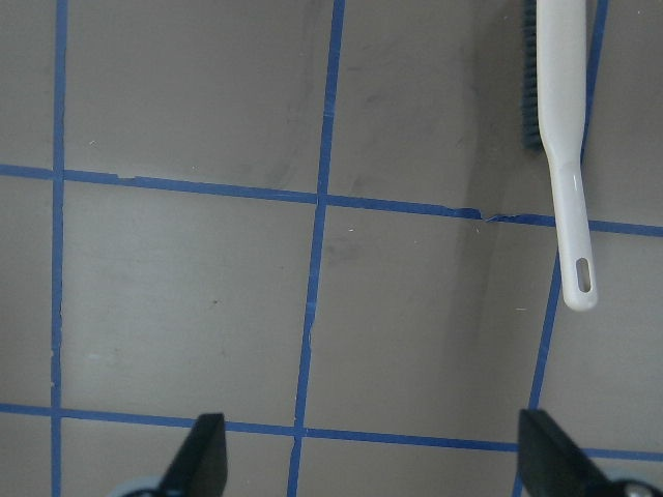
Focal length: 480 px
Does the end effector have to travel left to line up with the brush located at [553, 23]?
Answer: No.
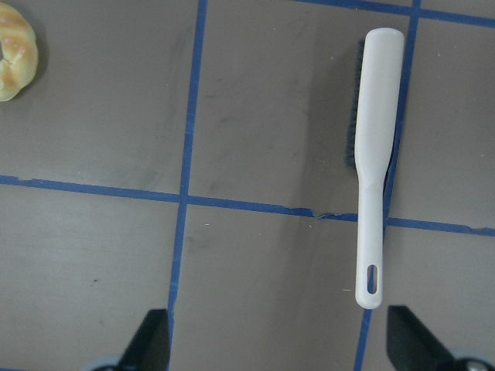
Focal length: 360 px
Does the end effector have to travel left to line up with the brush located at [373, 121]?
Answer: No.
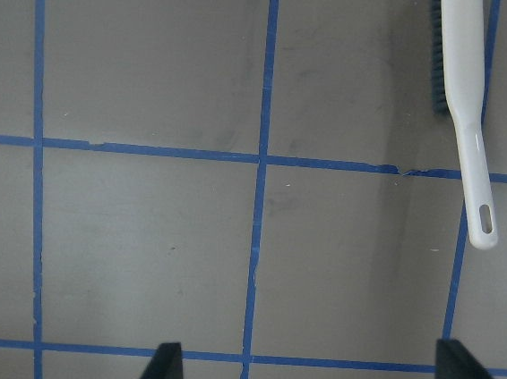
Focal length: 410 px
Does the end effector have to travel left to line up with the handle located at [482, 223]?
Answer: No.
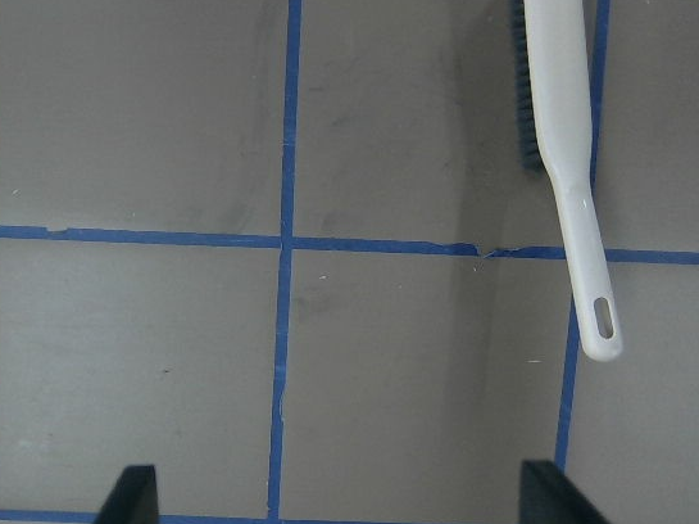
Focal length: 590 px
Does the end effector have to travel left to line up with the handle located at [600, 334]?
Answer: No.
